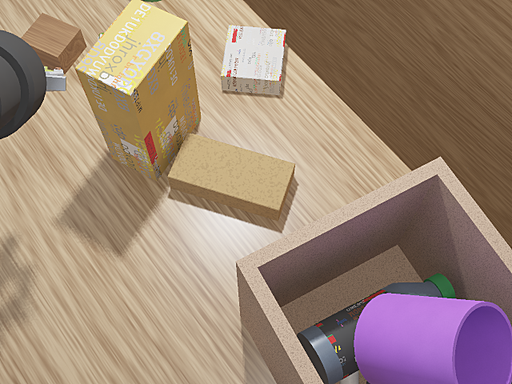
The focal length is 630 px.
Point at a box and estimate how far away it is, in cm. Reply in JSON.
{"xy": [232, 176], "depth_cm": 69.5}
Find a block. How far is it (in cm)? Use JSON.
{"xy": [55, 42], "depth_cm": 77.1}
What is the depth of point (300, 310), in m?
0.658
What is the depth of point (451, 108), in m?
1.186
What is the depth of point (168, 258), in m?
0.686
